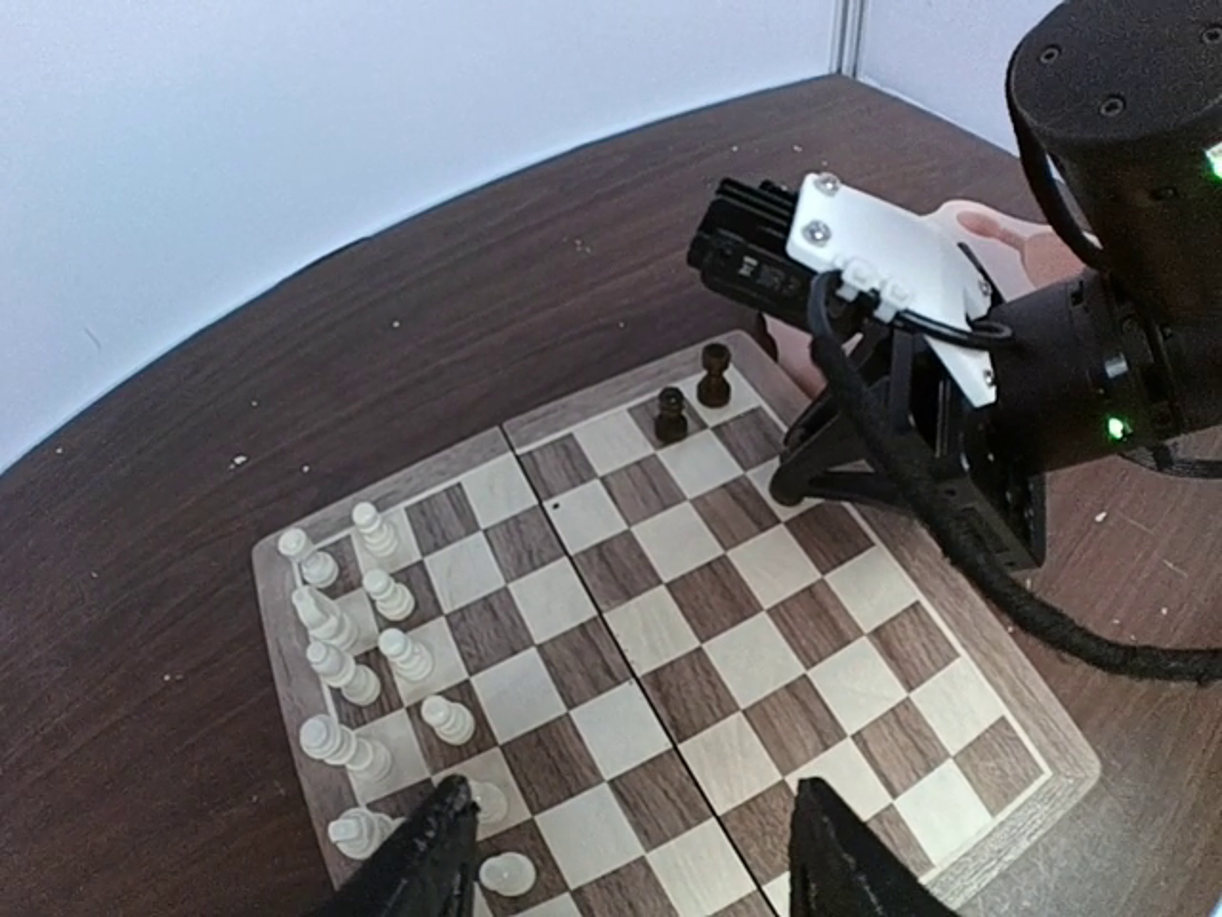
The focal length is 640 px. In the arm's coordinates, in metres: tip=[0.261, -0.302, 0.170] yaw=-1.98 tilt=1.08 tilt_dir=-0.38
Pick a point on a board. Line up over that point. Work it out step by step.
Board: at (669, 644)
Spot straight below the gripper: (653, 860)
Gap right in the image ~ 0.006 m
Gap up in the image ~ 0.083 m
Image right, in the arm's axes = (cos(yaw), sin(yaw)) = (cos(-1.98), sin(-1.98)) = (-0.398, -0.917)
Image up, in the arm's axes = (-sin(yaw), cos(yaw)) = (0.917, -0.398)
Move = gap right * image right + gap up * image up = 0.006 * (-0.398, -0.917) + 0.083 * (0.917, -0.398) = (0.074, -0.039) m
Target = tip + move = (0.261, -0.302) + (0.074, -0.039) = (0.335, -0.341) m
Distance to move = sqrt(0.074**2 + (-0.039)**2) = 0.084 m
Lined up already (within 0.02 m)? 0.084 >= 0.02, so no
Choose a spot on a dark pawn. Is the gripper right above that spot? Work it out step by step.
Dark pawn: at (669, 425)
Spot straight below the gripper: (653, 860)
Gap right in the image ~ 0.009 m
Gap up in the image ~ 0.187 m
Image right, in the arm's axes = (cos(yaw), sin(yaw)) = (cos(-1.98), sin(-1.98)) = (-0.398, -0.917)
Image up, in the arm's axes = (-sin(yaw), cos(yaw)) = (0.917, -0.398)
Move = gap right * image right + gap up * image up = 0.009 * (-0.398, -0.917) + 0.187 * (0.917, -0.398) = (0.168, -0.083) m
Target = tip + move = (0.261, -0.302) + (0.168, -0.083) = (0.429, -0.385) m
Distance to move = sqrt(0.168**2 + (-0.083)**2) = 0.187 m
Lined up (within 0.02 m)? 0.187 >= 0.02, so no
